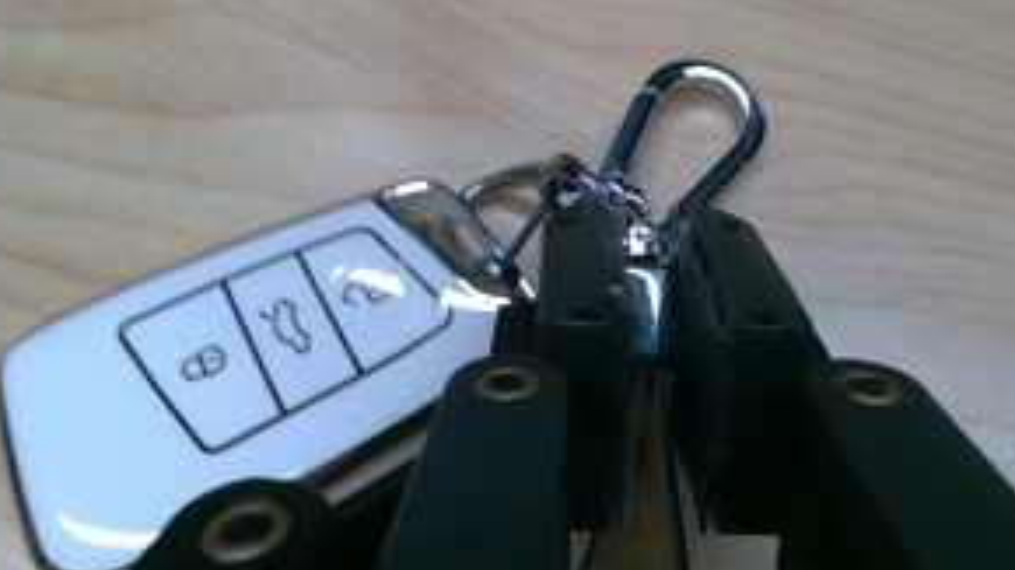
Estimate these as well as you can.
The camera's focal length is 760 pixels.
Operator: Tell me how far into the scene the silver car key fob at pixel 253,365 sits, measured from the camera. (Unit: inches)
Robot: Approx. 3.7 in.
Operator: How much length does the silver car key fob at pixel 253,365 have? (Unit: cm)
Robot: Approx. 6.2 cm.
